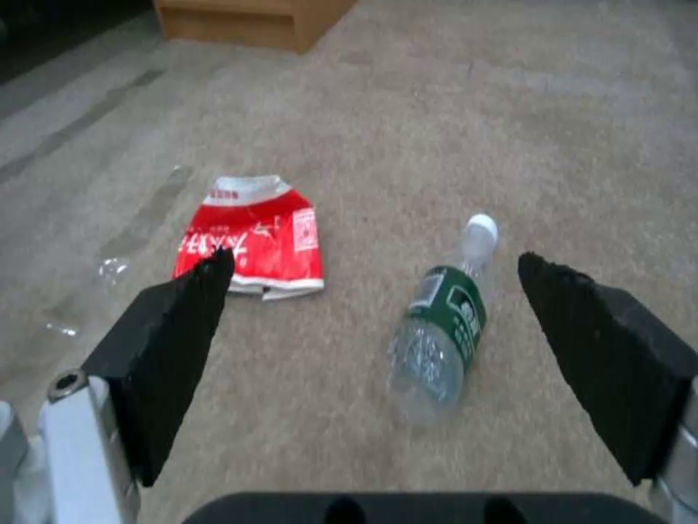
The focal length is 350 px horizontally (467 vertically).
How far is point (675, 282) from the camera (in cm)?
33.1
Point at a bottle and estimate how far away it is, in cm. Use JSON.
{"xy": [444, 327], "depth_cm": 25.3}
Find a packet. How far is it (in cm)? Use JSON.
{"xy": [254, 236], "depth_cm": 37.2}
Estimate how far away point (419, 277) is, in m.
0.368
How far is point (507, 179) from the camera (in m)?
0.445
